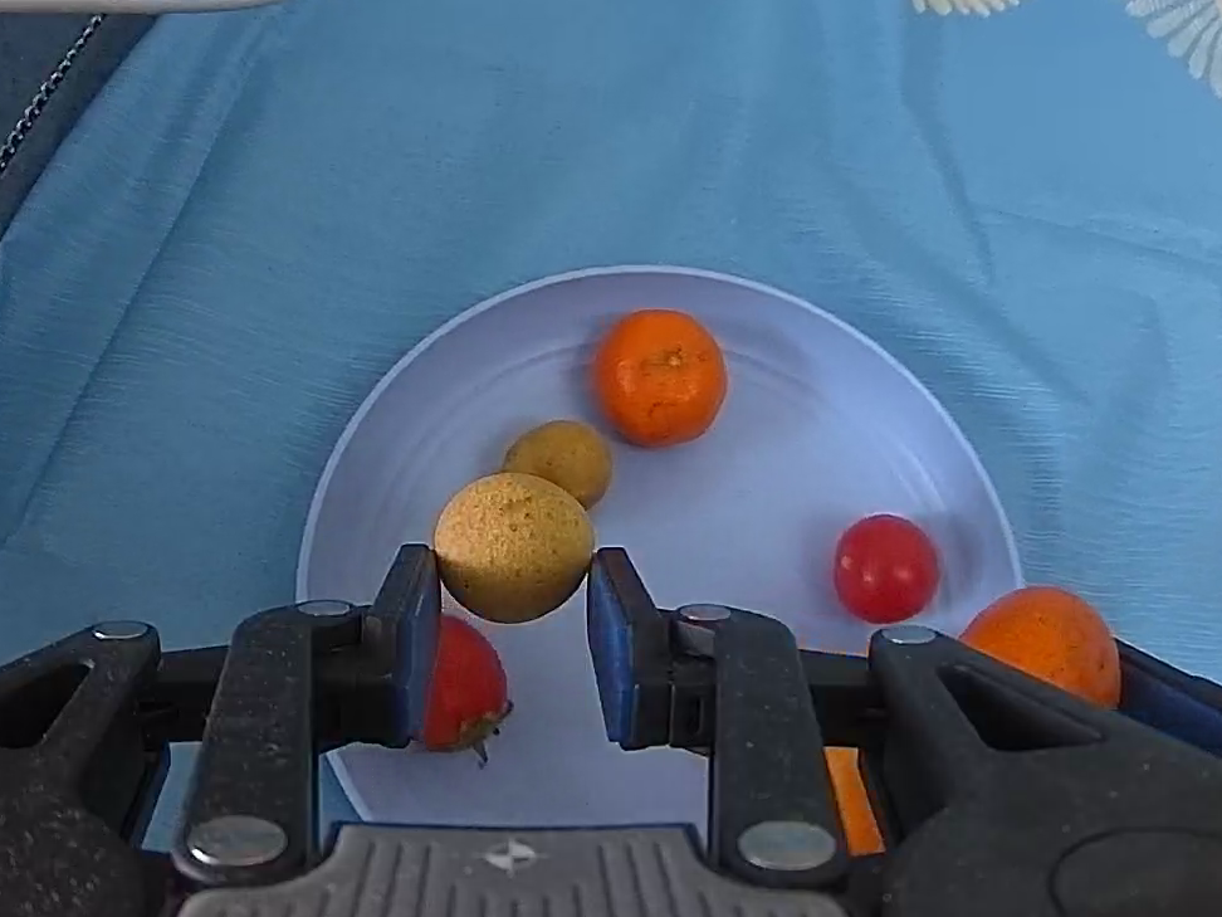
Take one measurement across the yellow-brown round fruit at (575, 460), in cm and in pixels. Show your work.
Physical span: about 2.6 cm
Edges: (520, 436), (611, 477)
Span in the image = sqrt((611 - 520)^2 + (477 - 436)^2) = 100 px
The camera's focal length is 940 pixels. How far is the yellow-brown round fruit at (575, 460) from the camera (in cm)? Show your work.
Distance from the camera = focal length * physical span / span in the image = 940 * 2.6 / 100 = 24.4 cm
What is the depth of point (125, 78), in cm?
31.4
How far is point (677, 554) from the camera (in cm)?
24.9
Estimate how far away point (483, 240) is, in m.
0.30
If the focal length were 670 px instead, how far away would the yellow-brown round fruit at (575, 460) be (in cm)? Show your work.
Distance from the camera = focal length * physical span / span in the image = 670 * 2.6 / 100 = 17.4 cm
